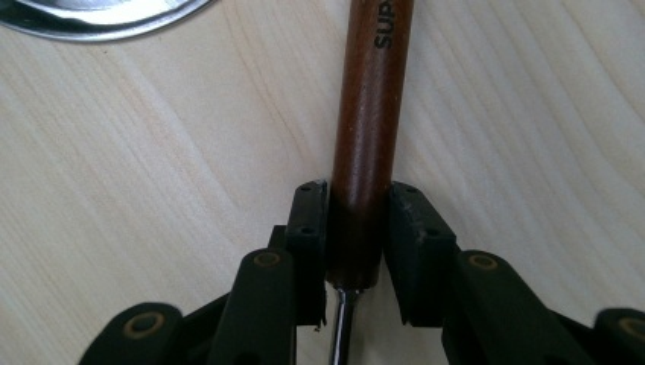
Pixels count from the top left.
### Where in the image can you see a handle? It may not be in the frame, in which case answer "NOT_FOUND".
(373, 114)

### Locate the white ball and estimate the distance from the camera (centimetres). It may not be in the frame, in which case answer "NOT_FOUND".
NOT_FOUND

